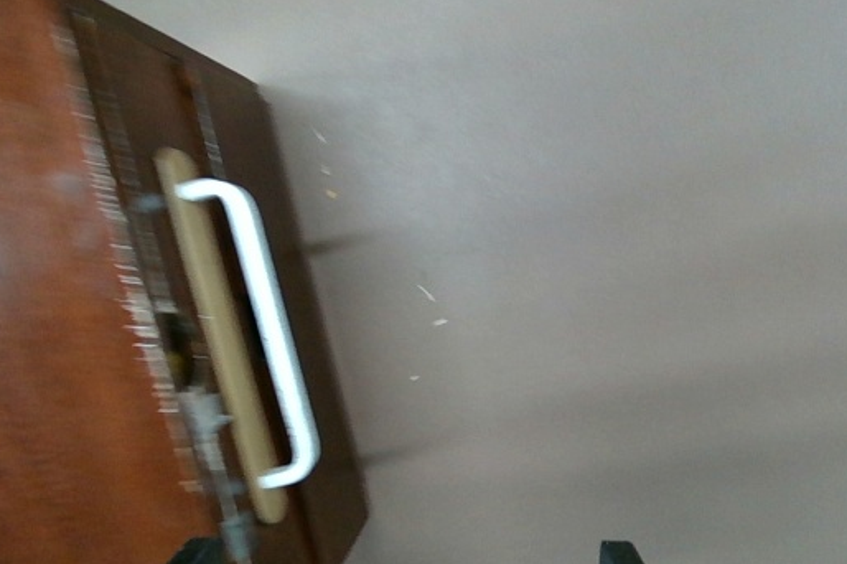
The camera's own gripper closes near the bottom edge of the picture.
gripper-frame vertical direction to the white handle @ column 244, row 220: up
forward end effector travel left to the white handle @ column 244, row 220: 16.9 cm
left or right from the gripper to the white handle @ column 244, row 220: left
